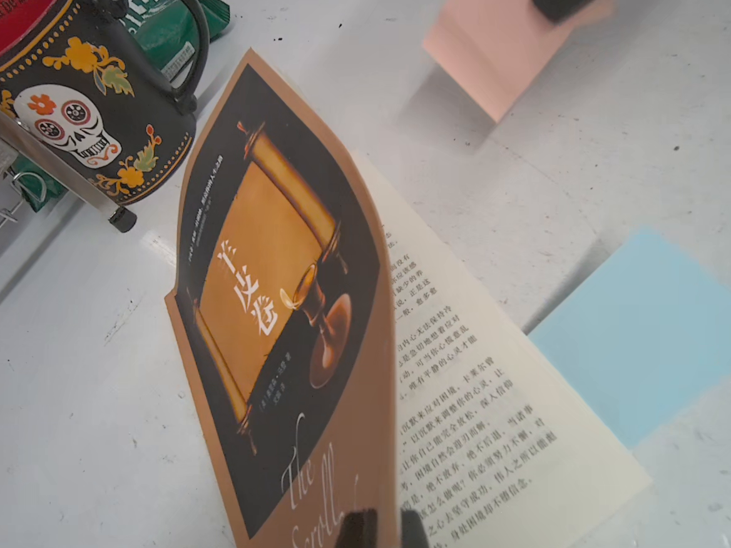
Q: 200 mm wide hole, the square blue note pass or not
Return a boolean.
A: true
Q: Where in the image do you see the yellowish fruit, and how far from the camera (in mm)?
A: The camera can't see the yellowish fruit from here.
